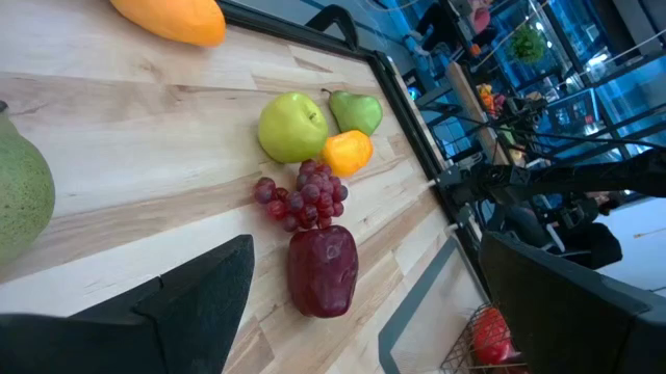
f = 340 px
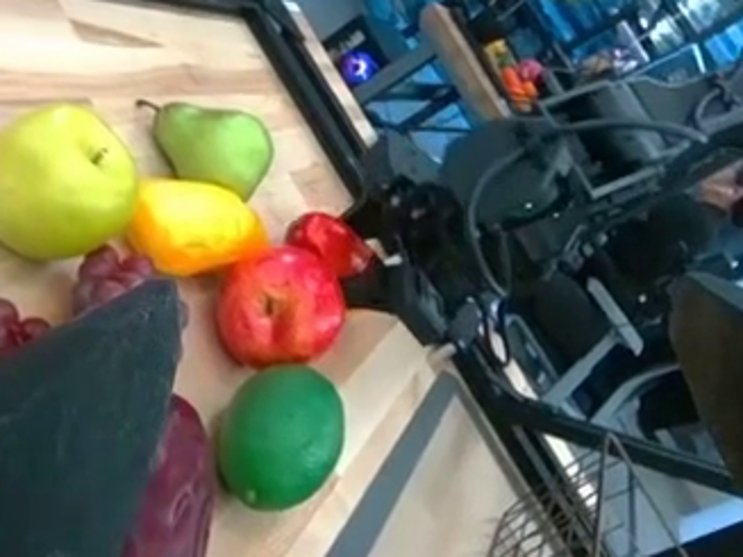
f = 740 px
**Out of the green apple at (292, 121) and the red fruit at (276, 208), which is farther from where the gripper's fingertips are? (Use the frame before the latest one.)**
the green apple

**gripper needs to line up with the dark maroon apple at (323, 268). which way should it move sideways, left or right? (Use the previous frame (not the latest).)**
left

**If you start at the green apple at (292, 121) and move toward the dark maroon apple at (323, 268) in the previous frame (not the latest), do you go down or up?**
down

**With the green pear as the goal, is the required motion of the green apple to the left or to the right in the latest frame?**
right

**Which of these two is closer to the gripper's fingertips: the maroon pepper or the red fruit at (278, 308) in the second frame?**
the red fruit

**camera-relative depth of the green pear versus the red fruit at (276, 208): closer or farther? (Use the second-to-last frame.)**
farther

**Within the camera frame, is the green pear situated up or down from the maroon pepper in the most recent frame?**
up

